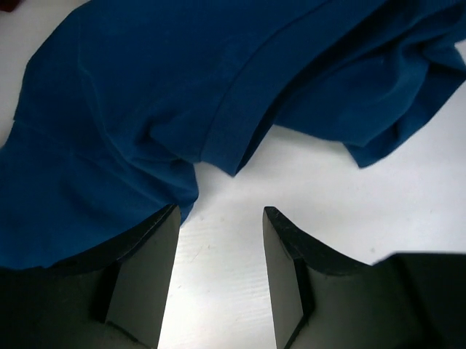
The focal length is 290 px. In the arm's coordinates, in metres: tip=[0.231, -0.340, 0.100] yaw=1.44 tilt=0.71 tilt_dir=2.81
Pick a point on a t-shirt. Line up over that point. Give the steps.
T-shirt: at (141, 90)
Where the gripper would land: (206, 180)
Error right in the image ≈ -0.039 m
Error up in the image ≈ 0.062 m
Image right, in the arm's axes = (cos(yaw), sin(yaw)) = (cos(1.44), sin(1.44)) = (0.130, 0.991)
Image up, in the arm's axes = (-sin(yaw), cos(yaw)) = (-0.991, 0.130)
Move = error right * image right + error up * image up = -0.039 * (0.130, 0.991) + 0.062 * (-0.991, 0.130) = (-0.067, -0.031) m
New position = tip + move = (0.231, -0.340) + (-0.067, -0.031) = (0.164, -0.371) m
Length of the move = sqrt((-0.067)^2 + (-0.031)^2) = 0.074 m
Lined up to begin with (within 0.02 m)? 0.074 >= 0.02, so no
